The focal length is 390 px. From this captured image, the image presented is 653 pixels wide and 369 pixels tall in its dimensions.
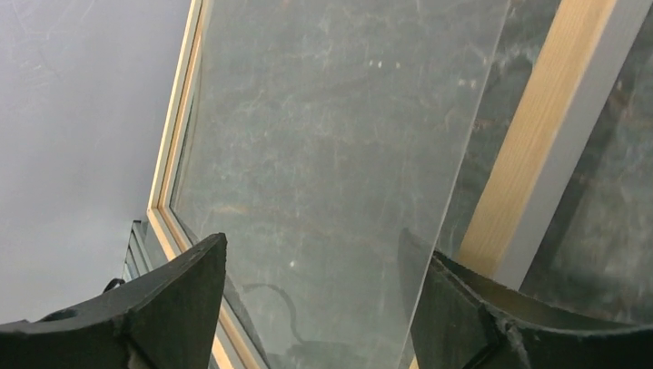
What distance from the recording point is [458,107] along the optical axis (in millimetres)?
168

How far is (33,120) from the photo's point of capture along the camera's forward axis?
20.34 inches

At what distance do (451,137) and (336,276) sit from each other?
9.8 centimetres

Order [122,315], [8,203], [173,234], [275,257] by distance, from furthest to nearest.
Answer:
[8,203] → [173,234] → [275,257] → [122,315]

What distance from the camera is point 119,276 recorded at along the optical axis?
650 mm

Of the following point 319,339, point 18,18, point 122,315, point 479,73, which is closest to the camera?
point 122,315

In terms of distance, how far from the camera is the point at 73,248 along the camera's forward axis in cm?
59.6

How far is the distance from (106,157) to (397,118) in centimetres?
53.1

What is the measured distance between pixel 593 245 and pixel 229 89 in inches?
12.73

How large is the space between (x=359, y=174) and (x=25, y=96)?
0.518 m

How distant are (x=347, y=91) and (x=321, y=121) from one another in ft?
0.090

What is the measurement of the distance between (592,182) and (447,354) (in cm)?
7.6

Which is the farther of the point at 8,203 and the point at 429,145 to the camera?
the point at 8,203

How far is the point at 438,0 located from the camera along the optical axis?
0.184 meters

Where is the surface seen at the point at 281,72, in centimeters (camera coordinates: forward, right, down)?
(29.4, -3.4, -8.4)

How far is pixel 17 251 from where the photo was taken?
0.555m

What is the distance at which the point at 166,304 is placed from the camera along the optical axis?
0.284ft

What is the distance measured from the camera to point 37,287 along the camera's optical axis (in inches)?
23.05

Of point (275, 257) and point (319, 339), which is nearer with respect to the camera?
point (319, 339)

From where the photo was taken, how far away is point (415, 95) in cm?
18.8

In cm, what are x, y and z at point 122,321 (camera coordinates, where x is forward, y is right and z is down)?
(6.7, -3.6, 2.4)

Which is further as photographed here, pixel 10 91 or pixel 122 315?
pixel 10 91

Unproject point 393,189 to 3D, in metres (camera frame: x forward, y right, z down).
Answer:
(0.191, 0.032, 0.002)
